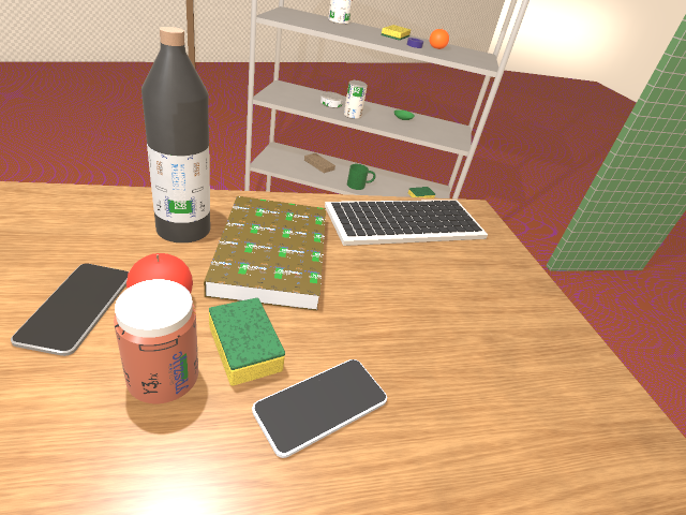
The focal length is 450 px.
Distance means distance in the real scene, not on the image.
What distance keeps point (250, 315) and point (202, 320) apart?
0.08m

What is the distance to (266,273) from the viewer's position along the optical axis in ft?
2.19

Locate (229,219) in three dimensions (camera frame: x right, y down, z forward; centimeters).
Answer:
(-19.0, -6.4, 76.2)

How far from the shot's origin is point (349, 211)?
0.87m

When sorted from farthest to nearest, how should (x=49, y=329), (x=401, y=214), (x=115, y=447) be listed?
1. (x=401, y=214)
2. (x=49, y=329)
3. (x=115, y=447)

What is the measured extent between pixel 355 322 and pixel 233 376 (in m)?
0.20

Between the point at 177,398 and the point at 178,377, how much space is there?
36mm

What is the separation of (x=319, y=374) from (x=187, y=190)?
344 millimetres

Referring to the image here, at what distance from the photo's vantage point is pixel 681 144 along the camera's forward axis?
5.851ft

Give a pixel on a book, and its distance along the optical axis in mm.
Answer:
(269, 254), 704 mm

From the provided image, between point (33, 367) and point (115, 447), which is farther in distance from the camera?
point (33, 367)

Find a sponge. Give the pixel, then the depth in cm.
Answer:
(245, 340), 55.4 cm

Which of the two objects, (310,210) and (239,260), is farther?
(310,210)

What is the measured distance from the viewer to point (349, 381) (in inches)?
22.29

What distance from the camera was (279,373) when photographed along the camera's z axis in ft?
1.86

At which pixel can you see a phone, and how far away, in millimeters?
(317,407), 530 millimeters

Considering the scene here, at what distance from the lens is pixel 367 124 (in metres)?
1.64

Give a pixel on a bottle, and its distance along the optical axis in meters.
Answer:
(177, 142), 0.635 meters

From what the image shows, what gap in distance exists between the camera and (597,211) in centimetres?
192.2

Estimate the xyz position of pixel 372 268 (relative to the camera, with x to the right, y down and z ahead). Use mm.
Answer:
(50, 19, 768)

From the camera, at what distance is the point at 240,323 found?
22.63 inches
